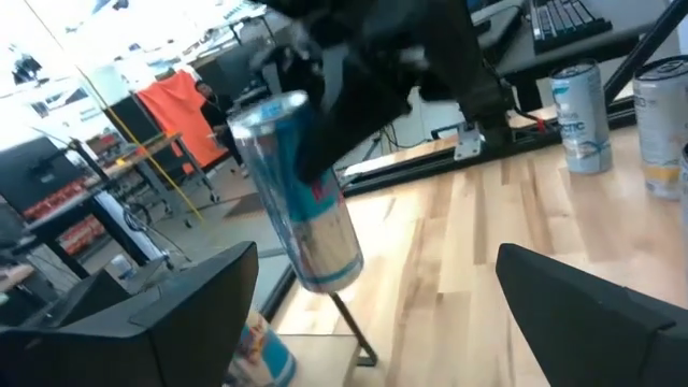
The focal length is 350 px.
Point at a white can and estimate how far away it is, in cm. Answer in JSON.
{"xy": [660, 82], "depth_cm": 35.0}
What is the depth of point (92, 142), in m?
4.446
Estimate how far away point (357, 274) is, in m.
0.255
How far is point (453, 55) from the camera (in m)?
0.171
